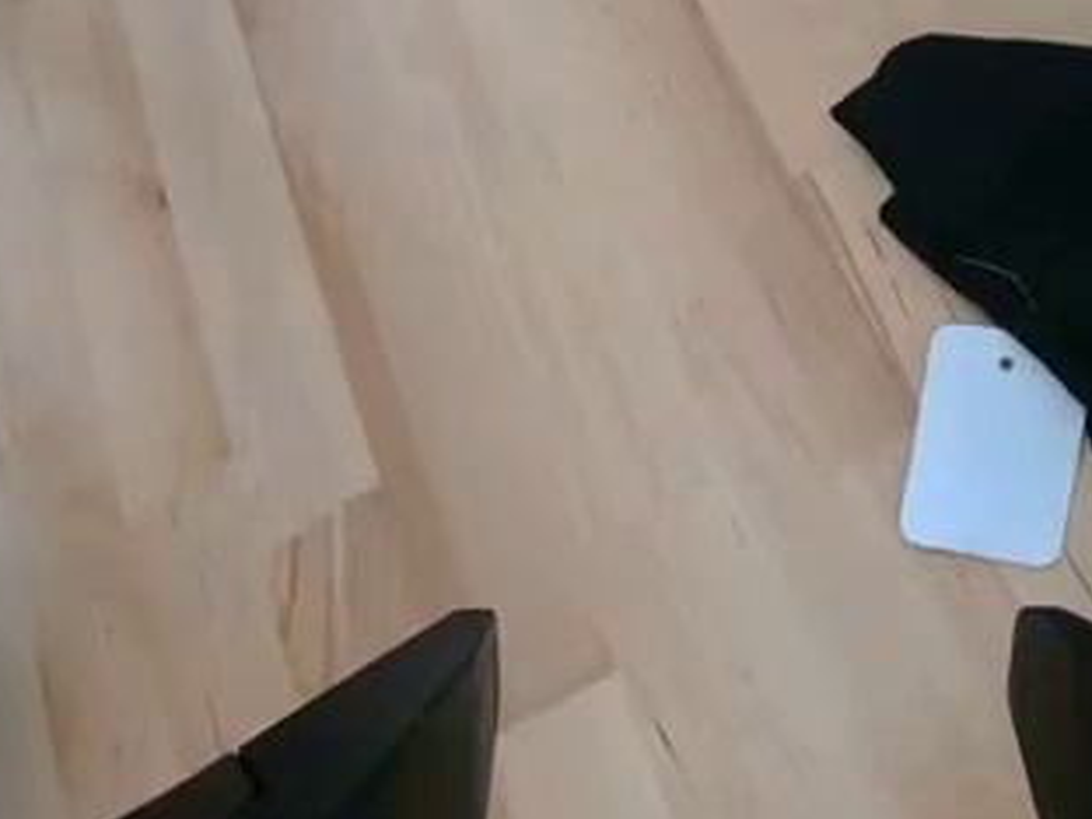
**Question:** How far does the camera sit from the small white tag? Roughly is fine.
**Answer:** 10 inches

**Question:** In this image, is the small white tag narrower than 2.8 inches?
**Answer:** yes

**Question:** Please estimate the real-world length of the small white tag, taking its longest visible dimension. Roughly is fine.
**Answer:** 2 inches

